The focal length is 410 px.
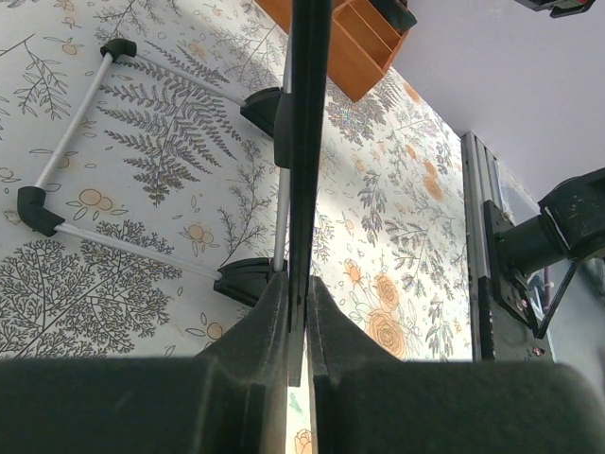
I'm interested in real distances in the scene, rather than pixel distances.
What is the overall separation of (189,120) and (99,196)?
0.102m

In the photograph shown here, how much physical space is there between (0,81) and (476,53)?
680 millimetres

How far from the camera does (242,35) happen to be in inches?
16.15

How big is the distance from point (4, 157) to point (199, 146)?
0.393 feet

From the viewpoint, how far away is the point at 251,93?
0.369 m

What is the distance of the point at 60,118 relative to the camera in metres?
0.231

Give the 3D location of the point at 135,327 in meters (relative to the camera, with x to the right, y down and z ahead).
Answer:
(-0.082, 0.049, 0.199)

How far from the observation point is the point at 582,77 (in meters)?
0.659

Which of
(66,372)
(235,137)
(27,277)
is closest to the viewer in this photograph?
(66,372)

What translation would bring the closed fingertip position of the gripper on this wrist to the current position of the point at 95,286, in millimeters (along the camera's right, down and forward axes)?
(-100, 8, 48)

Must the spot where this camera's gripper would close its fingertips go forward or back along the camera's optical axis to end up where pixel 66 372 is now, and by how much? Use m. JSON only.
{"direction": "back", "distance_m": 0.116}

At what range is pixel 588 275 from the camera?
29.77 inches

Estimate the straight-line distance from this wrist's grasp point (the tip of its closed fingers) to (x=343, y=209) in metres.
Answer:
0.225

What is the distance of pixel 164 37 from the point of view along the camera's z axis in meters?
0.329

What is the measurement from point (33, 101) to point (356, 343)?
0.768ft

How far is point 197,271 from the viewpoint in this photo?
0.237 meters

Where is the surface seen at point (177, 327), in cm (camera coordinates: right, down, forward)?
(-6.5, 5.3, 21.2)

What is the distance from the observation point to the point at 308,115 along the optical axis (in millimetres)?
74

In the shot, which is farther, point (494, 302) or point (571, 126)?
point (571, 126)

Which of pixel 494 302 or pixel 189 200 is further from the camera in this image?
pixel 494 302

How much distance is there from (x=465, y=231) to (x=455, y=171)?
0.437 ft

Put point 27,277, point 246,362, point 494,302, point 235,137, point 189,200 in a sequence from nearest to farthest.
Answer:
point 246,362
point 27,277
point 189,200
point 235,137
point 494,302

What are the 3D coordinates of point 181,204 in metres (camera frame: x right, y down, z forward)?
(-0.076, -0.014, 0.255)

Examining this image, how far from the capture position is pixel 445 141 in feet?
2.174

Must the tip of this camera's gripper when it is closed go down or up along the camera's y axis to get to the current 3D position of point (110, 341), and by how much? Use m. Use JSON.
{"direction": "down", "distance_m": 0.033}

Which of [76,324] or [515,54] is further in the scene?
[515,54]

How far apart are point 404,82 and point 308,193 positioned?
0.656m
